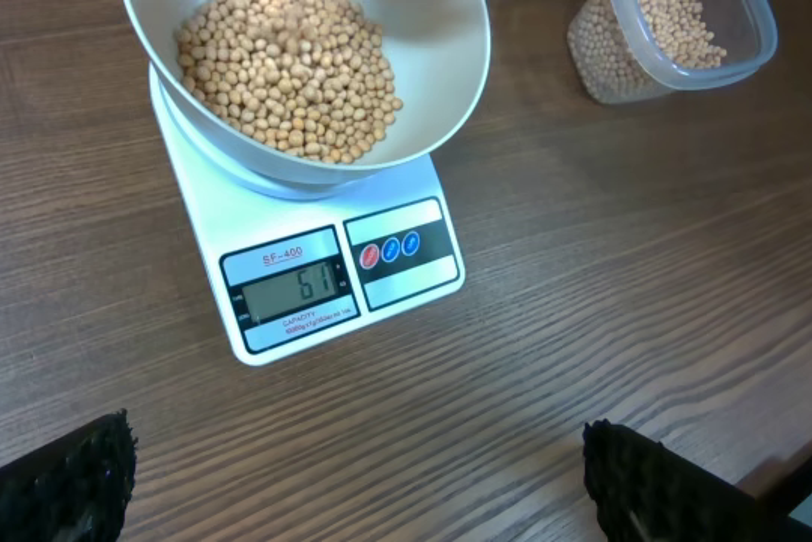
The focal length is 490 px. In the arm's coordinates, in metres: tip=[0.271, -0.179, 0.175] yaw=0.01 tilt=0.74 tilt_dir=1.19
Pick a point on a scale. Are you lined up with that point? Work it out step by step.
Scale: pixel (339, 294)
Where the gripper would land if lowered vertically: (255, 402)
Offset right in the picture ≈ 0.042 m
Offset up in the picture ≈ 0.061 m
Picture right, in the arm's axes = (cos(yaw), sin(yaw)) = (cos(0.01), sin(0.01)) = (1.000, 0.010)
Picture up, in the arm's axes = (-sin(yaw), cos(yaw)) = (-0.010, 1.000)
Move = offset right × picture right + offset up × picture up = 0.042 × (1.000, 0.010) + 0.061 × (-0.010, 1.000) = (0.041, 0.061) m
Target = tip + move = (0.271, -0.179) + (0.041, 0.061) = (0.312, -0.118) m
Distance to move = √(0.041² + 0.061²) = 0.073 m
Lined up (within 0.02 m)? 0.073 ≥ 0.02, so no
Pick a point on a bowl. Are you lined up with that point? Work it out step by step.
Bowl: pixel (465, 63)
Where the gripper would land if lowered vertically: (255, 402)
Offset right in the picture ≈ 0.084 m
Offset up in the picture ≈ 0.169 m
Picture right, in the arm's axes = (cos(yaw), sin(yaw)) = (cos(0.01), sin(0.01)) = (1.000, 0.010)
Picture up, in the arm's axes = (-sin(yaw), cos(yaw)) = (-0.010, 1.000)
Move = offset right × picture right + offset up × picture up = 0.084 × (1.000, 0.010) + 0.169 × (-0.010, 1.000) = (0.082, 0.170) m
Target = tip + move = (0.271, -0.179) + (0.082, 0.170) = (0.353, -0.009) m
Distance to move = √(0.082² + 0.170²) = 0.189 m
Lined up (within 0.02 m)? 0.189 ≥ 0.02, so no
